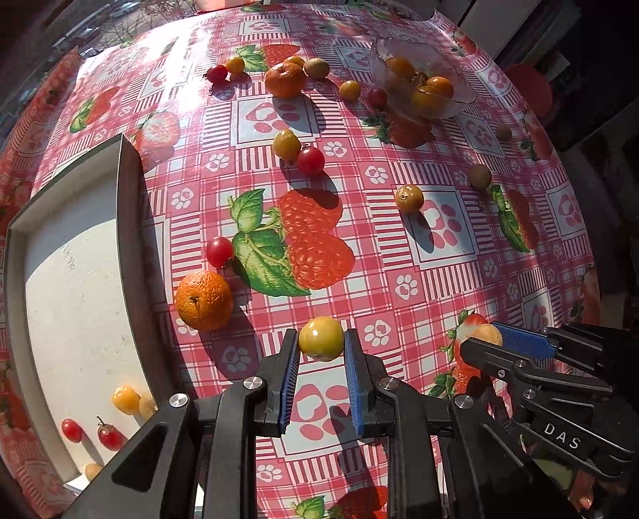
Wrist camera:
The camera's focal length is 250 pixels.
Please report how much more distance separates the camera from the surface at (380, 171) than from the surface at (429, 401).
roughly 11.9 cm

If I'm looking through this camera, how far away is the red cherry tomato seen at (220, 252)?
roughly 14.3 cm

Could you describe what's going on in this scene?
Black gripper fingers with blue edges reach over a sunlit table covered in a pink and white checked cloth with strawberries and paw prints. Small red and yellow tomatoes and orange citrus fruits are scattered across it. A shallow white tray on the left and a clear bowl at the back hold some of the small fruits.

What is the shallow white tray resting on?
A patterned tablecloth

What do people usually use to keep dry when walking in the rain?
An umbrella

Tell me how far it is between the red cherry tomato seen at (220, 252) and the surface at (495, 330).
roughly 18.8 cm

please estimate depth for the round yellow-green fruit seen at (320, 338)
roughly 10.8 cm

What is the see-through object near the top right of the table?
A clear bowl

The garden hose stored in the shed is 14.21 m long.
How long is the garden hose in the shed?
14.21 m

